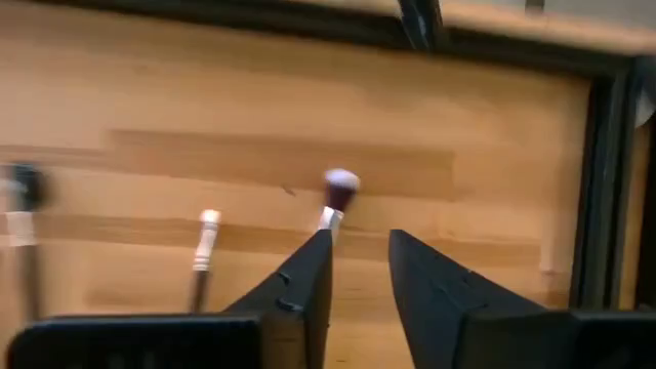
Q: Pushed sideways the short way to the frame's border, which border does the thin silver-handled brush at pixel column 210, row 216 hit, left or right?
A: Left
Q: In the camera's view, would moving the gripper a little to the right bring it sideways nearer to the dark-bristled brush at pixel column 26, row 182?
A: No
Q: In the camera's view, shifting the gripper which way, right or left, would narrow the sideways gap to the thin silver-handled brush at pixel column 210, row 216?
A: Left
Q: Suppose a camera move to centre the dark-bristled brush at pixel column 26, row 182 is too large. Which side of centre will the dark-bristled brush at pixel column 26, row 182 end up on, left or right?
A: Right
